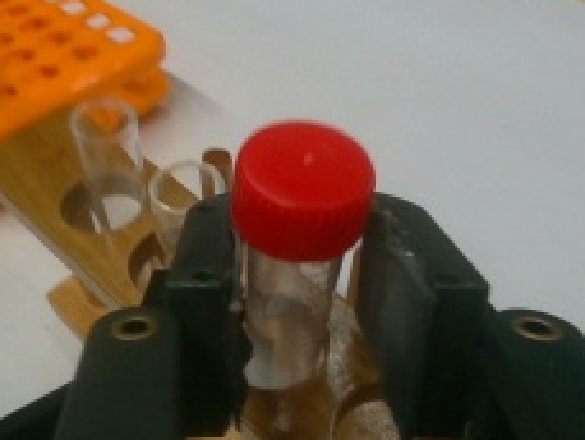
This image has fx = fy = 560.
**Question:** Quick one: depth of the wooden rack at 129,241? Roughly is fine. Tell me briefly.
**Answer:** Roughly 13 cm.

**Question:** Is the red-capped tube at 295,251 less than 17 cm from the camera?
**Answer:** yes

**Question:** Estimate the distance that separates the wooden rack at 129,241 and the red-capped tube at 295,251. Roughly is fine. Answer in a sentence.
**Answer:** My estimate is 7 cm.

